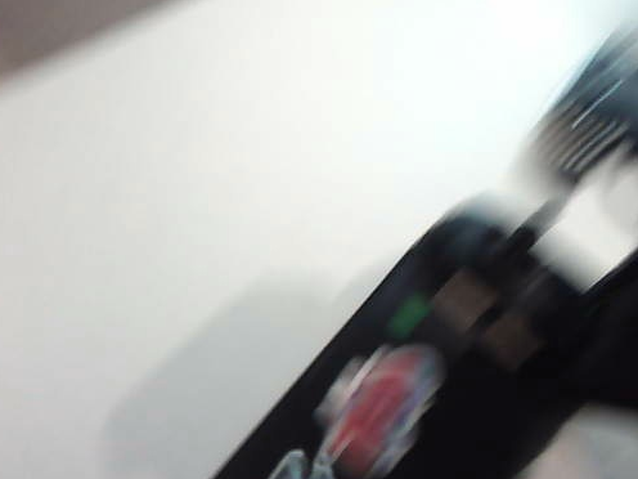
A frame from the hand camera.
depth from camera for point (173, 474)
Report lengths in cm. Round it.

20 centimetres

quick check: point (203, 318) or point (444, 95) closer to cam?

Point (203, 318)

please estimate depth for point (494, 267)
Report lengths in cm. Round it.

24 centimetres

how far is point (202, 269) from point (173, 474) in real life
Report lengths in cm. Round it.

8 centimetres

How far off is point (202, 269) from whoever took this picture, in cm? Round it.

24 centimetres

